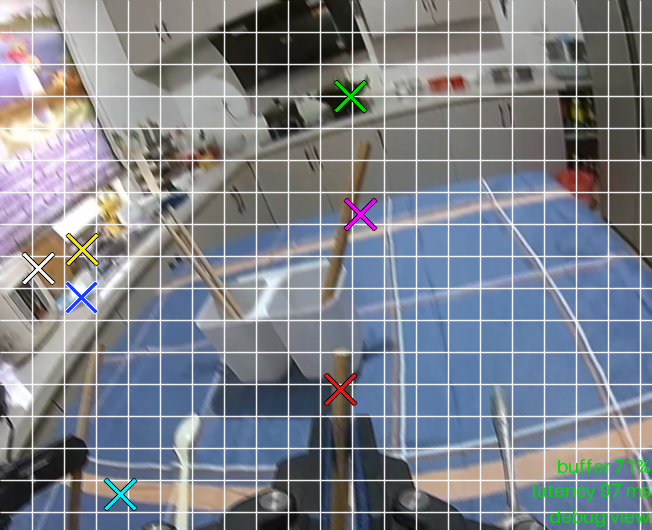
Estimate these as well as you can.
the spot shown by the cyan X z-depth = 305 mm
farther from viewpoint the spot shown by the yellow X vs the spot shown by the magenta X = The spot shown by the yellow X
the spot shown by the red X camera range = 113 mm
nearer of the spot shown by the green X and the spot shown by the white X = The spot shown by the white X
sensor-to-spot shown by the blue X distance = 1073 mm
